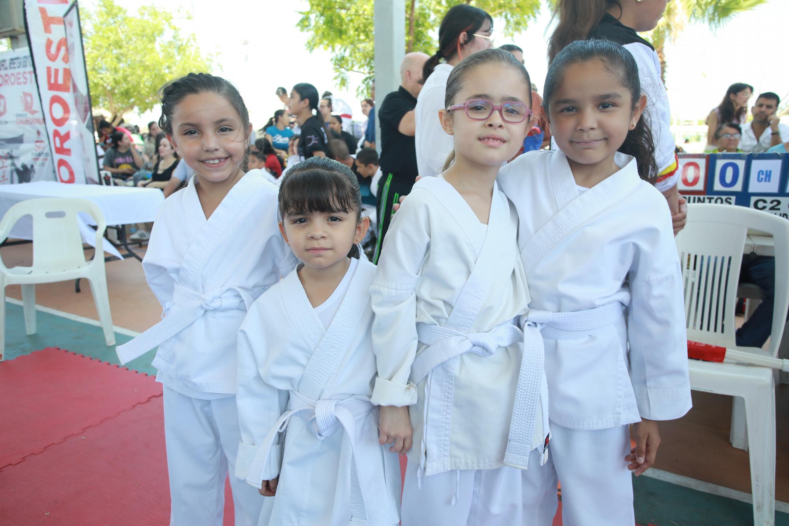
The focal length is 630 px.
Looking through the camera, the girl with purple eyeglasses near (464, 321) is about one thousand forty millimetres away.
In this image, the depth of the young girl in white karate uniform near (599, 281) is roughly one thousand fifty-two millimetres.
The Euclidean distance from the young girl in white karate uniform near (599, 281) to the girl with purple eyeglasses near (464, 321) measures two hundred thirty-six millimetres.
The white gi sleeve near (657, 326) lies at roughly one thousand fifty-four millimetres from the camera.
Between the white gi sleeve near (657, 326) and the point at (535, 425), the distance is two hundred sixty-five millimetres.
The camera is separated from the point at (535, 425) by one thousand thirty-one millimetres.
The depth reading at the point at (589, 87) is one thousand thirty-four millimetres.
